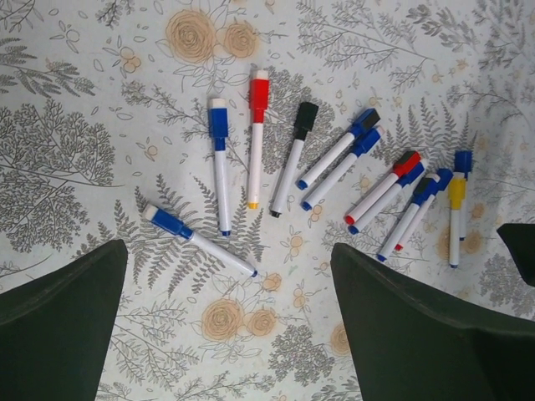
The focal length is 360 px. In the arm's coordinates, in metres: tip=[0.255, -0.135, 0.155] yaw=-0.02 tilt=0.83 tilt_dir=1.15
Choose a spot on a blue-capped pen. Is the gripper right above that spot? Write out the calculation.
Blue-capped pen: at (154, 215)
Spot straight below the gripper: (161, 207)
Gap right in the image ≈ -0.006 m
Gap up in the image ≈ -0.005 m
Image right, in the arm's axes = (cos(yaw), sin(yaw)) = (cos(-0.02), sin(-0.02)) = (1.000, -0.020)
Image up, in the arm's axes = (-sin(yaw), cos(yaw)) = (0.020, 1.000)
Move = gap right * image right + gap up * image up = -0.006 * (1.000, -0.020) + (-0.005) * (0.020, 1.000) = (-0.006, -0.005) m
New position = tip + move = (0.255, -0.135) + (-0.006, -0.005) = (0.249, -0.140) m
Length of the move = sqrt((-0.006)^2 + (-0.005)^2) = 0.008 m
Lined up (within 0.02 m)? 0.008 < 0.02, so yes
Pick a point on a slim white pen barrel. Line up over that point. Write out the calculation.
Slim white pen barrel: at (198, 240)
Spot straight below the gripper: (161, 207)
Gap right in the image ≈ 0.030 m
Gap up in the image ≈ -0.028 m
Image right, in the arm's axes = (cos(yaw), sin(yaw)) = (cos(-0.02), sin(-0.02)) = (1.000, -0.020)
Image up, in the arm's axes = (-sin(yaw), cos(yaw)) = (0.020, 1.000)
Move = gap right * image right + gap up * image up = 0.030 * (1.000, -0.020) + (-0.028) * (0.020, 1.000) = (0.029, -0.029) m
New position = tip + move = (0.255, -0.135) + (0.029, -0.029) = (0.284, -0.164) m
Length of the move = sqrt(0.029^2 + (-0.029)^2) = 0.041 m
Lined up before the move (within 0.02 m)? 0.041 >= 0.02, so no
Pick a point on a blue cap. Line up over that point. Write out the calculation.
Blue cap: at (368, 139)
Spot straight below the gripper: (161, 207)
Gap right in the image ≈ 0.196 m
Gap up in the image ≈ 0.056 m
Image right, in the arm's axes = (cos(yaw), sin(yaw)) = (cos(-0.02), sin(-0.02)) = (1.000, -0.020)
Image up, in the arm's axes = (-sin(yaw), cos(yaw)) = (0.020, 1.000)
Move = gap right * image right + gap up * image up = 0.196 * (1.000, -0.020) + 0.056 * (0.020, 1.000) = (0.197, 0.052) m
New position = tip + move = (0.255, -0.135) + (0.197, 0.052) = (0.452, -0.083) m
Length of the move = sqrt(0.197^2 + 0.052^2) = 0.204 m
Lined up before the move (within 0.02 m)? 0.204 >= 0.02, so no
